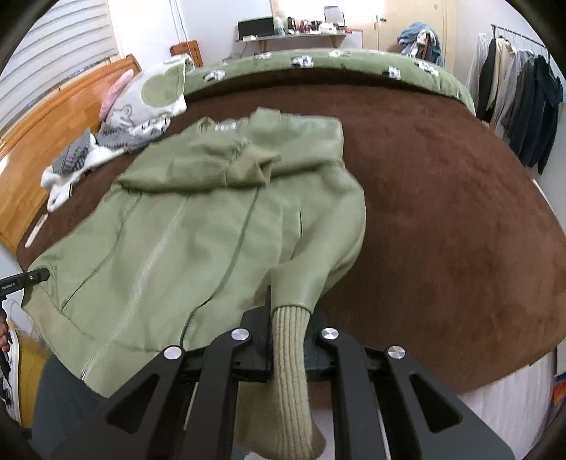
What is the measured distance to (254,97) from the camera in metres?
0.703

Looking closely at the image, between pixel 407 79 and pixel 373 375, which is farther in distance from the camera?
pixel 407 79

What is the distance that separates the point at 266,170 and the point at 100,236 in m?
0.333

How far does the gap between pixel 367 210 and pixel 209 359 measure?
275mm

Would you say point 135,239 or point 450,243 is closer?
point 450,243

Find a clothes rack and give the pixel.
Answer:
(520, 99)

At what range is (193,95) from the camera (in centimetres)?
79.4

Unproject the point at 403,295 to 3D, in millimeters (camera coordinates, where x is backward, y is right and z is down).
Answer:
(-201, 130, 64)

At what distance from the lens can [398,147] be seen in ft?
1.282

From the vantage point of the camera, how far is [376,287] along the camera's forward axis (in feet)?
0.701

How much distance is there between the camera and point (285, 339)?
79mm

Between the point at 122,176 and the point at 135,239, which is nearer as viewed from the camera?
the point at 135,239

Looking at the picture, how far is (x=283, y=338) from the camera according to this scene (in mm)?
80

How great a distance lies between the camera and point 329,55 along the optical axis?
0.669 meters

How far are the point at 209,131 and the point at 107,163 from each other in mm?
510

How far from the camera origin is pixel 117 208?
1.166 feet

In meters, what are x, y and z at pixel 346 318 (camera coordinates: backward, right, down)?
(-0.199, 0.064, 0.082)

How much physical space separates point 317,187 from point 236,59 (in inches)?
37.85
